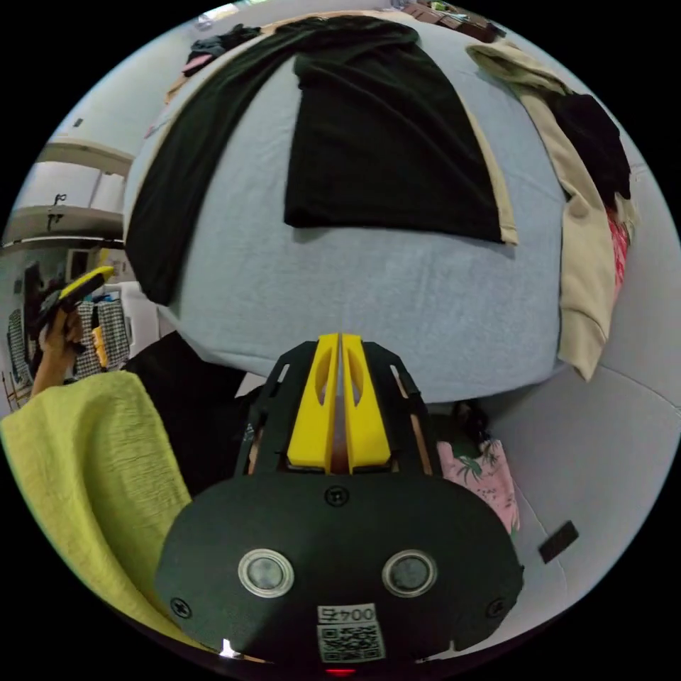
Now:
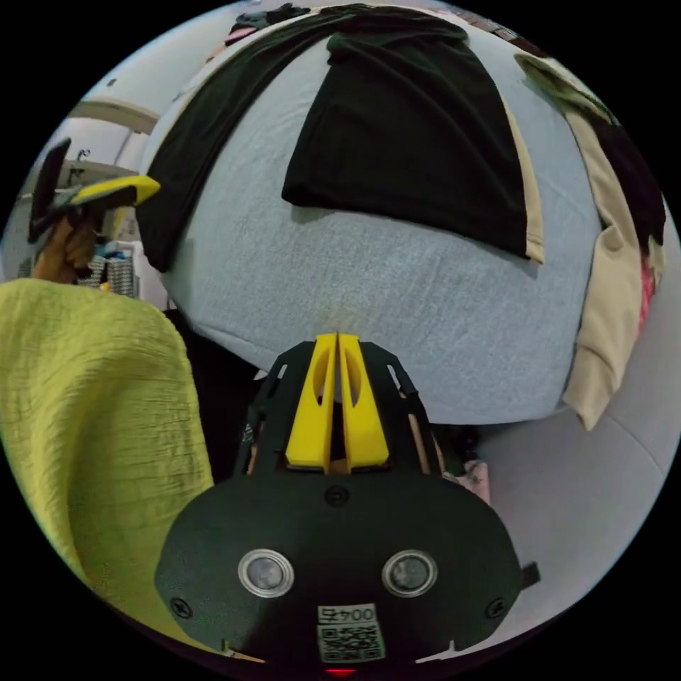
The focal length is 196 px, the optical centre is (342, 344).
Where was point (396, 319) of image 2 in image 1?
[402, 315]
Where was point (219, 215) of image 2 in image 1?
[220, 244]
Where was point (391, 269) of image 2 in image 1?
[390, 272]
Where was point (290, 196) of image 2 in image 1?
[292, 220]
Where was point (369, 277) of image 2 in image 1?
[373, 282]
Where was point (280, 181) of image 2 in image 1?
[278, 206]
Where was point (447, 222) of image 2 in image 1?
[430, 224]
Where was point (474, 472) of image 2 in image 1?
[490, 450]
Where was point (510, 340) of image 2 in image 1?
[501, 315]
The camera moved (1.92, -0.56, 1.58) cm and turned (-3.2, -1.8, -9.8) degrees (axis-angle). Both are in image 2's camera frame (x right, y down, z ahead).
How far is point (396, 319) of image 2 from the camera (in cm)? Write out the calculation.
In image 1: (402, 315)
Lens distortion: small
With the camera's turn undone = (402, 315) rotated by (3.2, 1.8, 9.8) degrees = (414, 315)
Disparity in x = 414 − 396 = 18 px
Pixels from centre = 414 − 342 = 72 px
Depth = (focal length × move right − pixels from centre × move ahead) ÷ disparity = (196 × 1.92 − 72 × 1.58) ÷ 18 = (376.32 − 113.76) ÷ 18 = 262.56 ÷ 18 = 14.6 cm
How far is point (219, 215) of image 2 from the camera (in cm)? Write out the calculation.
In image 1: (220, 244)
Lens distortion: too large to triangulate
Estimated depth ≈ 14.5 cm
